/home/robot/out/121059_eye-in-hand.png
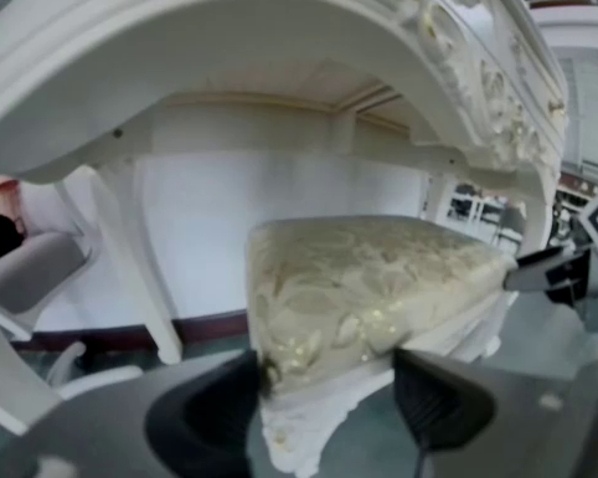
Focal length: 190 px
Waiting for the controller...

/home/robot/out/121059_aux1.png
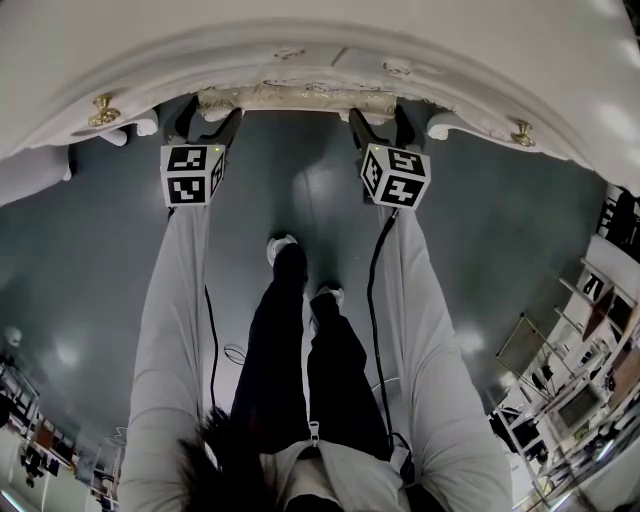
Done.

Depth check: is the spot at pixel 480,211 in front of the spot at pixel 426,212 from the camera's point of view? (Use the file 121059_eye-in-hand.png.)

no

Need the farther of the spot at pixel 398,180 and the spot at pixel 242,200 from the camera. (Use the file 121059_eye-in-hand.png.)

the spot at pixel 398,180

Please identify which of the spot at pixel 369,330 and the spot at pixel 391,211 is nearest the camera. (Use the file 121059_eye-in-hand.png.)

the spot at pixel 369,330

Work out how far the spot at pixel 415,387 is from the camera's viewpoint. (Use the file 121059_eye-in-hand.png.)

5.4 cm

